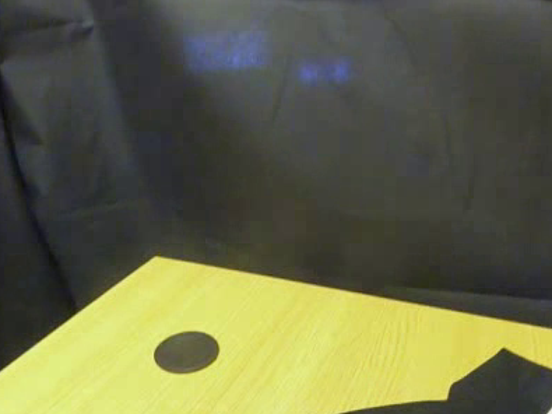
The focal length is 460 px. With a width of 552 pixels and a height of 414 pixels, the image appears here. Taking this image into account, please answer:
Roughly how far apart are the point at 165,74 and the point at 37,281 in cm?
42.1

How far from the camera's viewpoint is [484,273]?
46.6 cm

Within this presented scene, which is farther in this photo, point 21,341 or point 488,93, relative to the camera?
point 21,341

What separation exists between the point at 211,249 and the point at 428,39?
387 mm

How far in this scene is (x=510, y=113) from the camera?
1.350 feet

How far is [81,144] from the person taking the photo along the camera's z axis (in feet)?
1.93

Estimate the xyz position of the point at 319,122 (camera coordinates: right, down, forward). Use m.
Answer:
(0.047, -0.105, 0.488)

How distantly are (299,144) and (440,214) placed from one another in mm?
170

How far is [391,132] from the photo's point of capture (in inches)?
18.26

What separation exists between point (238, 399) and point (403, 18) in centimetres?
42.0

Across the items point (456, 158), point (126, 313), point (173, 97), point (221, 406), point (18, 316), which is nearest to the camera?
point (221, 406)

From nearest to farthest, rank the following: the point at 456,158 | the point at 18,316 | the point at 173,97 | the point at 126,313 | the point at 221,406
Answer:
the point at 221,406, the point at 126,313, the point at 456,158, the point at 173,97, the point at 18,316

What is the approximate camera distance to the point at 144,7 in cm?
49.1

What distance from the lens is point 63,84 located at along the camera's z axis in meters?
0.56

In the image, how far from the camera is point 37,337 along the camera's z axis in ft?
2.16

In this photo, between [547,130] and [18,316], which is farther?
[18,316]

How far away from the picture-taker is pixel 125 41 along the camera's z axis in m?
0.51

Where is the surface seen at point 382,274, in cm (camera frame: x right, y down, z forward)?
(12.2, 8.2, 51.1)

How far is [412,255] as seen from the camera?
0.49 m

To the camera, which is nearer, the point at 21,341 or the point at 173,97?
the point at 173,97

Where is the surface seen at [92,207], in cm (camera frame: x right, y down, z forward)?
(-25.2, -0.8, 61.2)

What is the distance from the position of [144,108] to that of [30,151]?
216 mm

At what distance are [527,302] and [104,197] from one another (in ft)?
1.80
